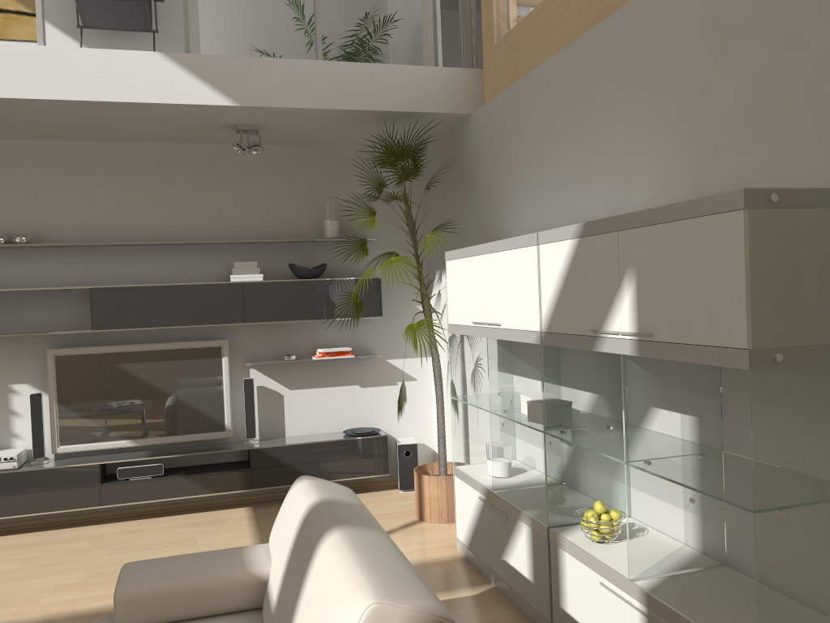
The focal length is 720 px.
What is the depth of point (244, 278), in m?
5.290
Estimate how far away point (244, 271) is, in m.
5.289
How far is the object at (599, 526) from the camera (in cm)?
287.4
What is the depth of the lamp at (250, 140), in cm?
488.6
